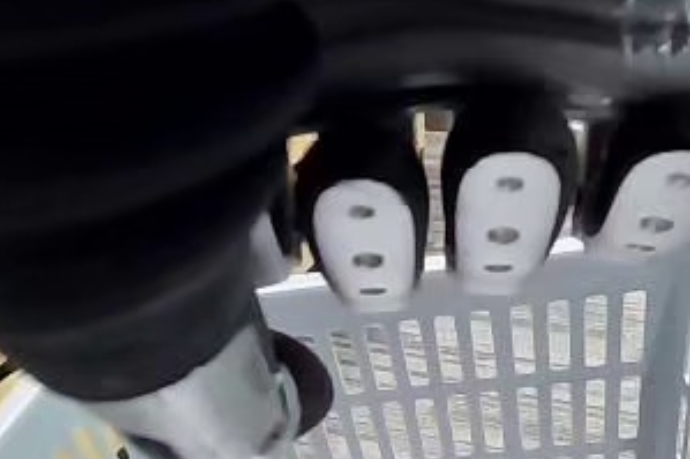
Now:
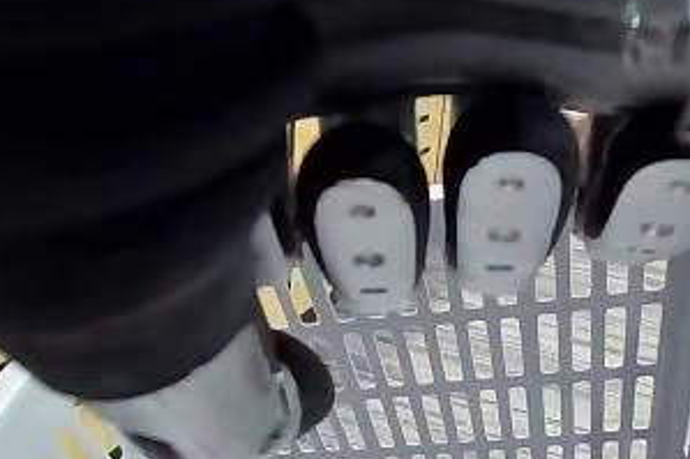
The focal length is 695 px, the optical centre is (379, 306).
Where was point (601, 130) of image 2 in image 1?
on the gripper
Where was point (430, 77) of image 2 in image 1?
on the gripper
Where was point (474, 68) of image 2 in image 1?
on the gripper
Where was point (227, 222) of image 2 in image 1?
on the gripper
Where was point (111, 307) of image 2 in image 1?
on the gripper
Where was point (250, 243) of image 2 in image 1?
on the gripper
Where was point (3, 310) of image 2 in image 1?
on the gripper
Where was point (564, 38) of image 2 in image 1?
on the gripper
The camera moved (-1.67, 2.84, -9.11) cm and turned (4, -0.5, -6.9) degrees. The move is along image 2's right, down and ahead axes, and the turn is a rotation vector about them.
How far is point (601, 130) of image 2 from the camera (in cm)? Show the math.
Match in image 1: it moves with the camera, so can't triangulate
Depth by eye ≈ 8.0 cm
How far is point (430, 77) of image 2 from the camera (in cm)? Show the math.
Match in image 1: it moves with the camera, so can't triangulate
Depth by eye ≈ 7.3 cm
